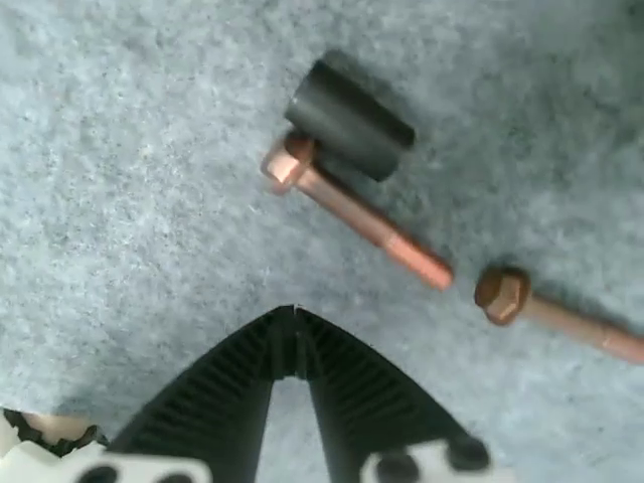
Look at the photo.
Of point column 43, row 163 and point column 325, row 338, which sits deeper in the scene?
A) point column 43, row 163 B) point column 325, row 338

A

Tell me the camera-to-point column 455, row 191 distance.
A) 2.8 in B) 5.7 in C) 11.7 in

B

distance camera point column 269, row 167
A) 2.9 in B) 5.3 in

B

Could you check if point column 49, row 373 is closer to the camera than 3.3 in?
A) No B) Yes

A

